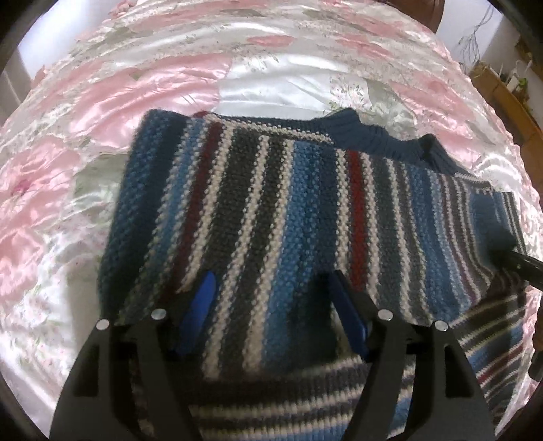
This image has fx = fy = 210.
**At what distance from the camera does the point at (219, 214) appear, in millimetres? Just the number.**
117

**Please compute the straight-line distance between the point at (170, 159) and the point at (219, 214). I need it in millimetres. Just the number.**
49

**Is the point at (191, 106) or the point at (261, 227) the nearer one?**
point at (261, 227)

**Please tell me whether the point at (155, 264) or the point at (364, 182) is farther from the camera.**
point at (364, 182)

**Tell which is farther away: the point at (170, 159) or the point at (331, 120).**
point at (331, 120)

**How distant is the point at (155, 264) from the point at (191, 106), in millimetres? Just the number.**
134

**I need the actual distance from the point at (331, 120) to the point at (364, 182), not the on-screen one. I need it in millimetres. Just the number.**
73

